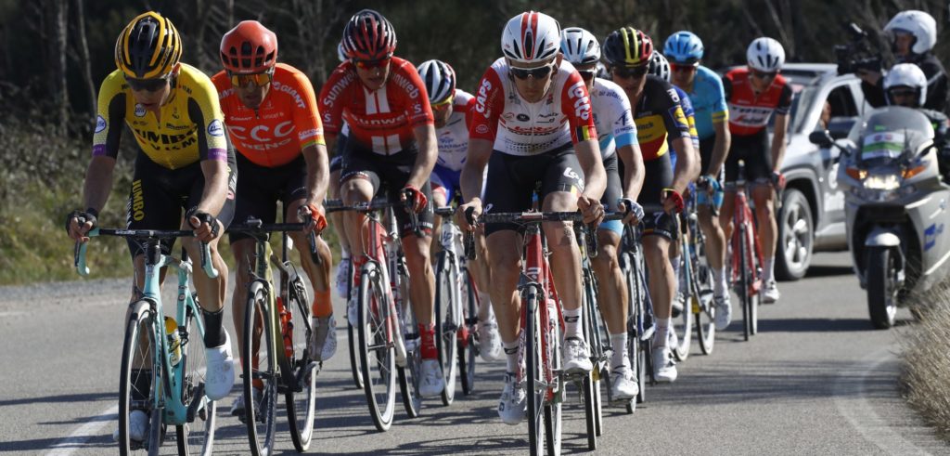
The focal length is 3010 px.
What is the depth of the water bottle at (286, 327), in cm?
1553.9
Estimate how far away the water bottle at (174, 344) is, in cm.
1336.7
